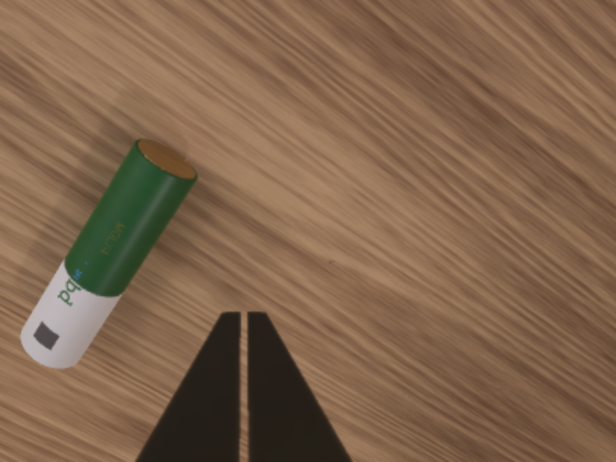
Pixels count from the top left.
**Which way is the battery from the fingertips, left or right, and how far?**
left: 1.3 inches

**left or right to line up w/ pixel (70,175)?**
left

**What distance along the pointing axis separates the jaws from the battery?**
~1.8 inches

**Which way to pixel (440,389) from the tool tip, left or right?**
right

**Pixel (440,389) — how far ahead of the fingertips along the approach axis?**
~2.6 inches

**quick one: wrist camera frame, up or down for the fingers to point at pixel (440,389)**
down

